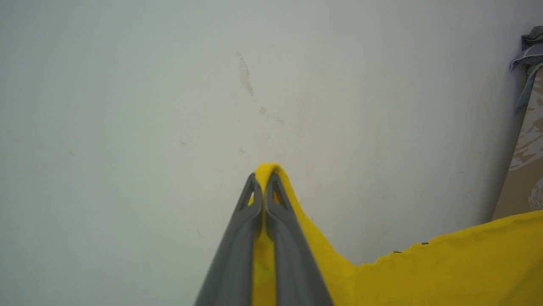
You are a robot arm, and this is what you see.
What's the depth to point 396,221? Answer: 63.1 centimeters
I want to know how far point 224,134 is from the camera. Answer: 44.7 centimeters
Out of point 419,58 and point 242,23, which is closer in? Answer: Point 242,23
Depth reading at point 408,211? Answer: 63.4 centimeters
Work out how far point 341,71 is from the camera's viewpoint. Answer: 48.5 centimeters
Find the distance between point 494,156 and the camera. Answer: 68.6 centimeters
